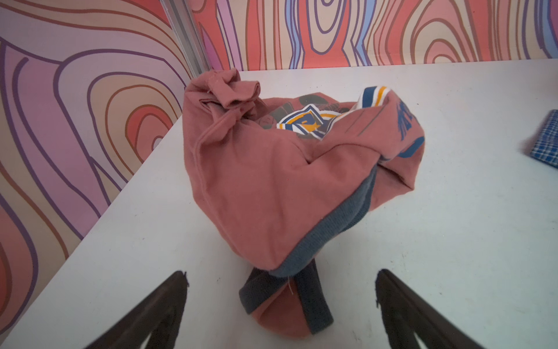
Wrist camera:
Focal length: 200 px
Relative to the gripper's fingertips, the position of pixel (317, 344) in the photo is lower.
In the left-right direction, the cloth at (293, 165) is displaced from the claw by 1cm right.
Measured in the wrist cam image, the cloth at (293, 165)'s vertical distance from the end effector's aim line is 3cm up.
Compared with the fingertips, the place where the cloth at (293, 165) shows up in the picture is higher.
